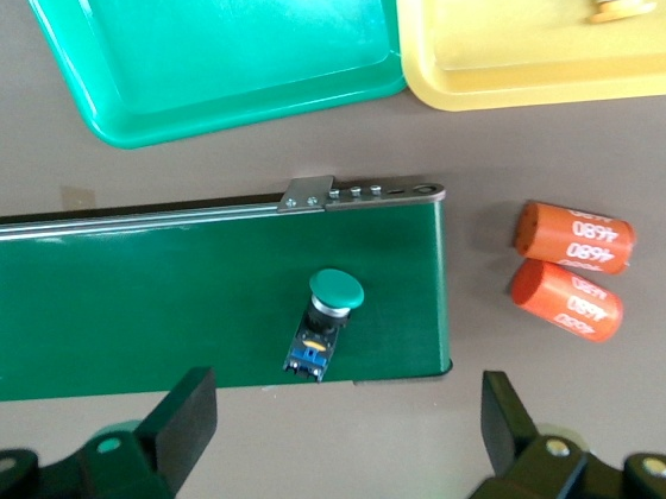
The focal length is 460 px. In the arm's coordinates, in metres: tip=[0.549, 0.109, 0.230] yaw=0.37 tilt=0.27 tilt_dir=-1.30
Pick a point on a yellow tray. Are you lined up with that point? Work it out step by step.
Yellow tray: pixel (497, 2)
Where the gripper would land: (371, 215)
Error right in the image ≈ 0.088 m
Error up in the image ≈ 0.135 m
Image right, in the arm's axes = (cos(yaw), sin(yaw)) = (cos(0.37), sin(0.37)) = (0.932, 0.362)
Image up, in the arm's axes = (-sin(yaw), cos(yaw)) = (-0.362, 0.932)
Move = error right × image right + error up × image up = 0.088 × (0.932, 0.362) + 0.135 × (-0.362, 0.932) = (0.033, 0.158) m
Target = tip + move = (0.549, 0.109) + (0.033, 0.158) = (0.582, 0.267) m
Length of the move = √(0.033² + 0.158²) = 0.161 m
Lined up (within 0.02 m)? 0.161 ≥ 0.02, so no
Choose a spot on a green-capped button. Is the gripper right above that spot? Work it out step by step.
Green-capped button: pixel (337, 290)
Where the gripper would land: (371, 215)
Error right in the image ≈ -0.025 m
Error up in the image ≈ -0.056 m
Image right, in the arm's axes = (cos(yaw), sin(yaw)) = (cos(0.37), sin(0.37)) = (0.932, 0.362)
Image up, in the arm's axes = (-sin(yaw), cos(yaw)) = (-0.362, 0.932)
Move = error right × image right + error up × image up = -0.025 × (0.932, 0.362) + (-0.056) × (-0.362, 0.932) = (-0.003, -0.061) m
Target = tip + move = (0.549, 0.109) + (-0.003, -0.061) = (0.546, 0.048) m
Length of the move = √((-0.003)² + (-0.061)²) = 0.061 m
Lined up (within 0.02 m)? 0.061 ≥ 0.02, so no
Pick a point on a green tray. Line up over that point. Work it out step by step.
Green tray: pixel (186, 32)
Where the gripper would land: (371, 215)
Error right in the image ≈ -0.137 m
Error up in the image ≈ 0.117 m
Image right, in the arm's axes = (cos(yaw), sin(yaw)) = (cos(0.37), sin(0.37)) = (0.932, 0.362)
Image up, in the arm's axes = (-sin(yaw), cos(yaw)) = (-0.362, 0.932)
Move = error right × image right + error up × image up = -0.137 × (0.932, 0.362) + 0.117 × (-0.362, 0.932) = (-0.170, 0.059) m
Target = tip + move = (0.549, 0.109) + (-0.170, 0.059) = (0.379, 0.168) m
Length of the move = √((-0.170)² + 0.059²) = 0.180 m
Lined up before the move (within 0.02 m)? 0.180 ≥ 0.02, so no
